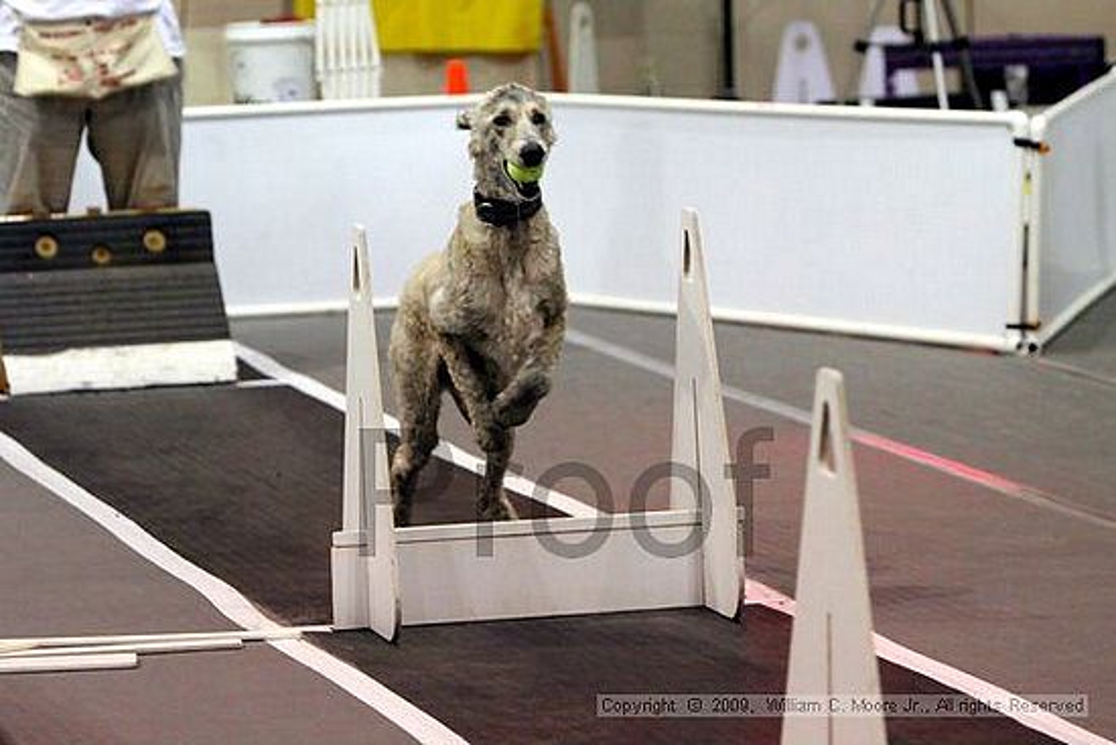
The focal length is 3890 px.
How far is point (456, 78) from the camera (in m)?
18.741
